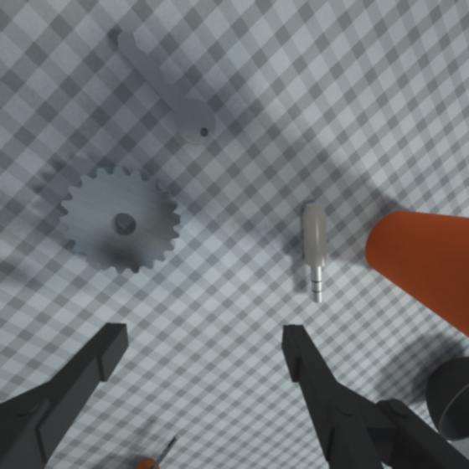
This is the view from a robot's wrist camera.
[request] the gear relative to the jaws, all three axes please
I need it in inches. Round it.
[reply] left: 2 inches, up: 2 inches, forward: 1 inch
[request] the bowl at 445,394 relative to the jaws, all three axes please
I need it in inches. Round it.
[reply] right: 8 inches, down: 4 inches, forward: 2 inches
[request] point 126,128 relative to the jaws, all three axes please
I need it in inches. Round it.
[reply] left: 1 inch, up: 4 inches, forward: 1 inch
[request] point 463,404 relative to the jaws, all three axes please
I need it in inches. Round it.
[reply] right: 10 inches, down: 6 inches, forward: 3 inches
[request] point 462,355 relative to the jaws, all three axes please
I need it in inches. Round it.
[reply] right: 10 inches, down: 4 inches, forward: 4 inches
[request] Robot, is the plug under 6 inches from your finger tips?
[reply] yes
